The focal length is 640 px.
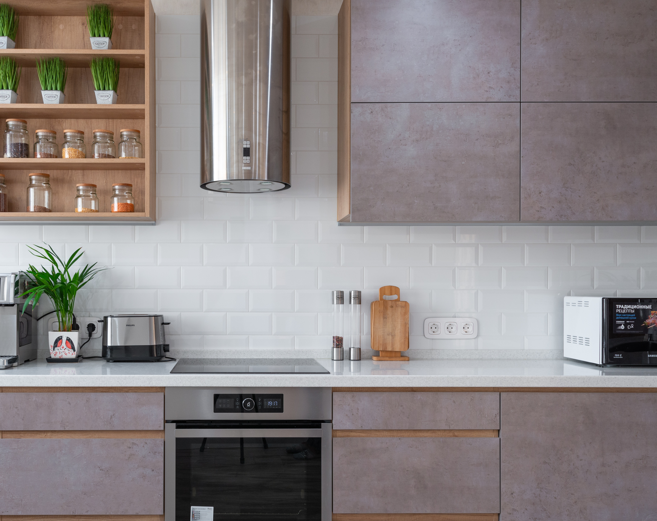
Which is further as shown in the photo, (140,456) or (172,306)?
(172,306)

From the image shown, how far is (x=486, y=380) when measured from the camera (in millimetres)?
2176

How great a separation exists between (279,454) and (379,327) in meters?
0.77

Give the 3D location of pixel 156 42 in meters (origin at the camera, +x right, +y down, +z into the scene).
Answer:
(-0.75, -0.95, 2.85)

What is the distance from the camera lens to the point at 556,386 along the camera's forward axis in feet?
7.18

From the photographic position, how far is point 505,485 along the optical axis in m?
2.17

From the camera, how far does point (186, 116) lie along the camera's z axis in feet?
9.31

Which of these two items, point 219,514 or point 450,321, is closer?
point 219,514

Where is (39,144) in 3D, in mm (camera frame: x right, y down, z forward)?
(-1202, -478, 2689)

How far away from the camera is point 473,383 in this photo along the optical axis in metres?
2.18

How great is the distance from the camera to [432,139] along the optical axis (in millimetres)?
2469

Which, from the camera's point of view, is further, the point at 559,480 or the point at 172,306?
the point at 172,306

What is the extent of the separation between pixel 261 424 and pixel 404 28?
5.18ft

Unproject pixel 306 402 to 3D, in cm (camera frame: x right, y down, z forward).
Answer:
(-8, 49, 219)

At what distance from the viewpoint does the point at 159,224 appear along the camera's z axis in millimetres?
2828

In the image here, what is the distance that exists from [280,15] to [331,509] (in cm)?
185

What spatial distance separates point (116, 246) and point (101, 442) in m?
0.96

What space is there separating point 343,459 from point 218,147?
1249 millimetres

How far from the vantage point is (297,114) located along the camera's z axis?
285 centimetres

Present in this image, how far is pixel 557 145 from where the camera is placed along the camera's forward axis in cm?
247

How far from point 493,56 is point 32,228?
2.06m
